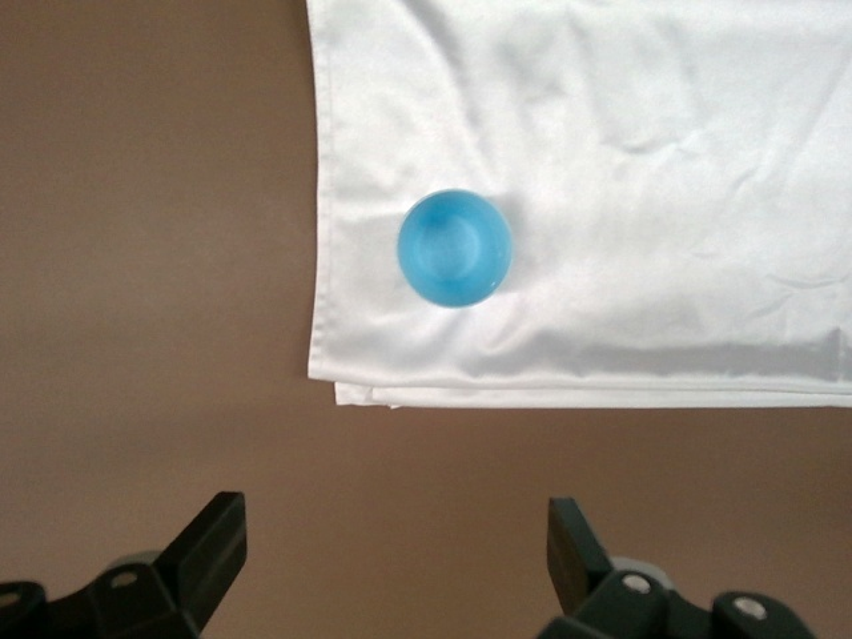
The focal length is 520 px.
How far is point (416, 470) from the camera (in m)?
0.443
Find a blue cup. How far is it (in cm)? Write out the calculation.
Pixel: (454, 249)
Opposite edges: (455, 191), (455, 306)
Size in pixels = 306 - 191 = 115 px
Actual size ≈ 7.4 cm
Distance from the camera = focal length · actual size / size in pixels = 520 · 7.4 / 115 = 33.5 cm
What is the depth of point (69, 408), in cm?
42.9
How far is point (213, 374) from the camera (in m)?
0.427
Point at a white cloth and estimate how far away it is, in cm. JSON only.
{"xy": [658, 145], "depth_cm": 40.5}
